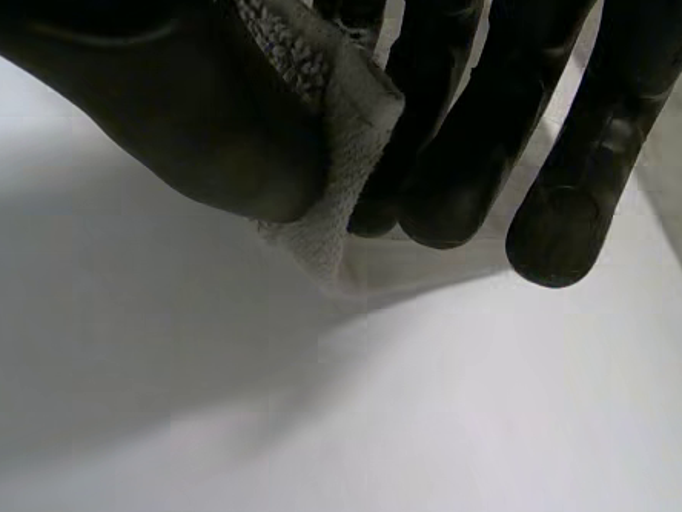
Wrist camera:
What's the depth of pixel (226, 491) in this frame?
15.5 centimeters
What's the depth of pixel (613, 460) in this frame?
30.9 centimeters
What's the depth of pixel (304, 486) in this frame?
17.2 centimeters
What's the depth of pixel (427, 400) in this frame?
22.6 centimeters
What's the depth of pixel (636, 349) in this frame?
40.8 centimeters
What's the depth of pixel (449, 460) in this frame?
21.8 centimeters
